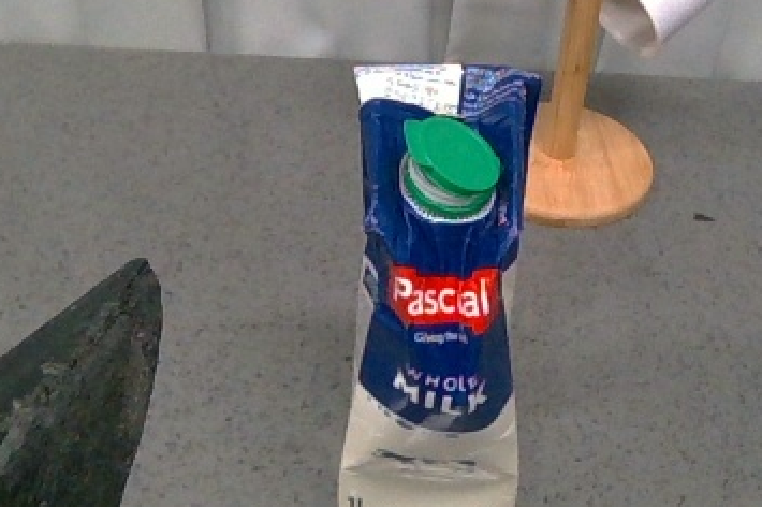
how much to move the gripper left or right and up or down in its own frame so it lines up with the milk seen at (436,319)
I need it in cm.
left by 0.8 cm, down by 11.6 cm
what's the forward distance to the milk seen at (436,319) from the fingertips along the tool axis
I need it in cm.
12.5 cm
